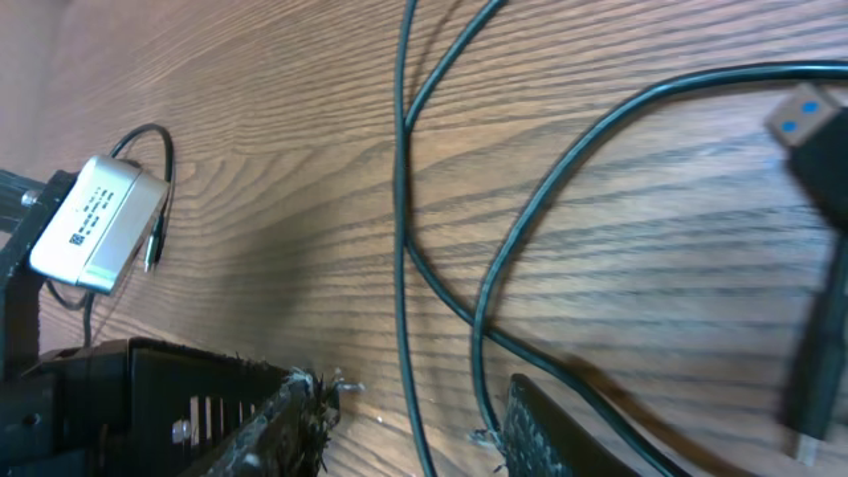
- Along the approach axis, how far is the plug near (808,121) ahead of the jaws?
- Still 4.4cm.
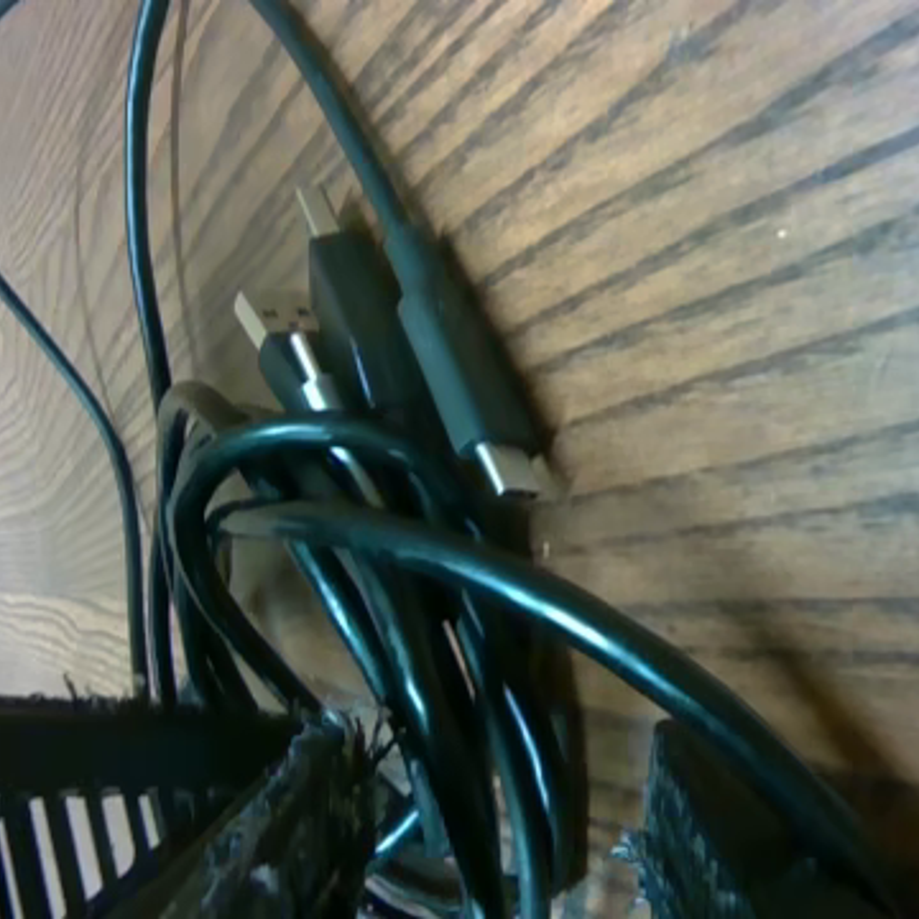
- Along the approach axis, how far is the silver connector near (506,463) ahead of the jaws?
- Still 2.0cm.
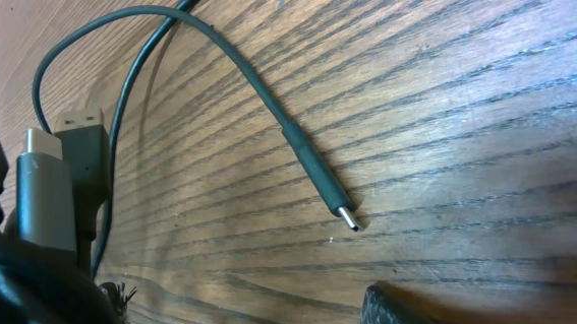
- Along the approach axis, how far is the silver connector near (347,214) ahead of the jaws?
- Still 1.7cm.
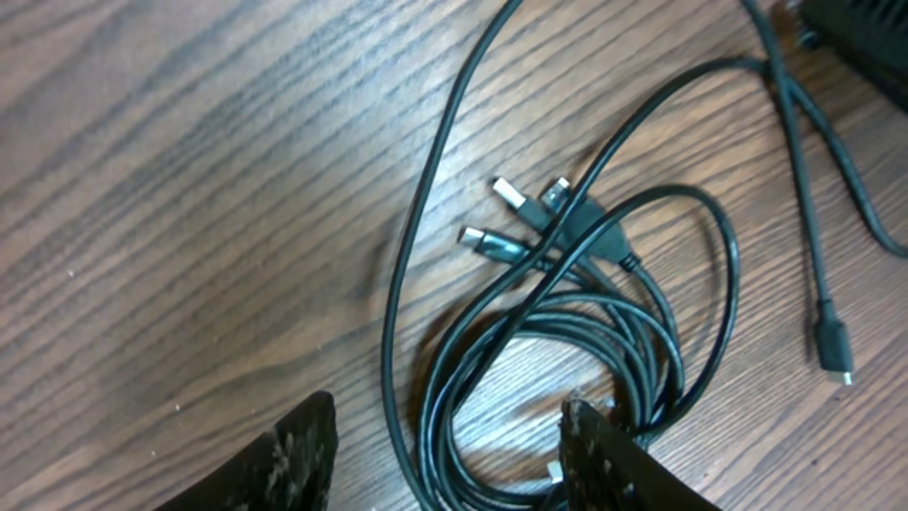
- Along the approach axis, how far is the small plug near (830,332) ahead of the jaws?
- Still 11.0cm.
